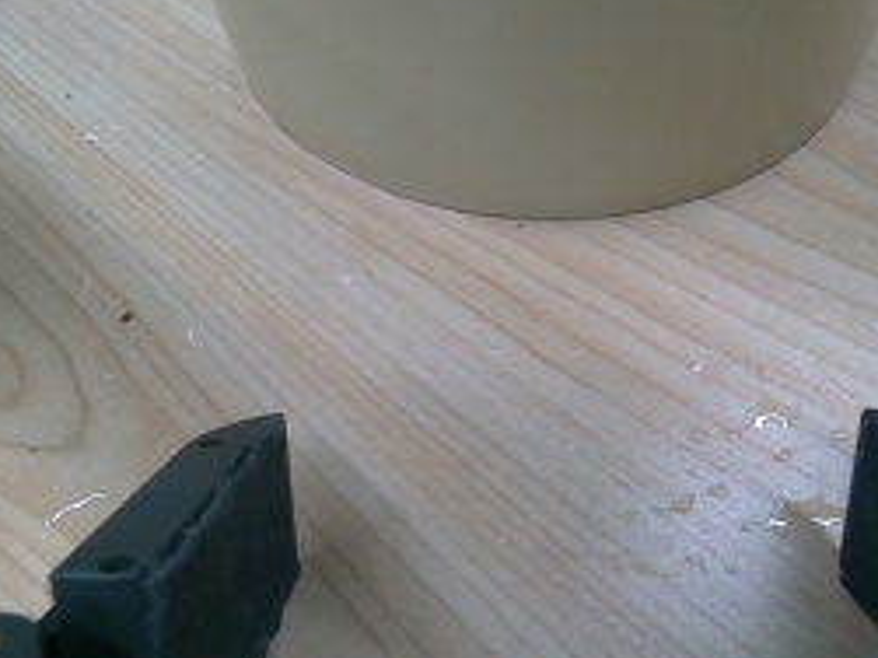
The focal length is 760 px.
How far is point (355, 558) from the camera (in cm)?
10.4
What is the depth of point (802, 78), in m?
0.126
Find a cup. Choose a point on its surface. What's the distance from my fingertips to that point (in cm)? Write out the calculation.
Where the fingertips would meet: pixel (562, 446), depth: about 11.2 cm
Cup: pixel (568, 99), depth: about 11.4 cm
Ahead = object depth - fingertip depth = 11.4 - 11.2 = 0.2 cm
Right of the fingertips: about 0.1 cm
Down from the fingertips: about -5.2 cm
Total distance = sqrt(ahead^2 + right^2 + down^2) = sqrt(0.2^2 + 0.1^2 + (-5.2)^2) = 5.2 cm
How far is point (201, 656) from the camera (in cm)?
6.4
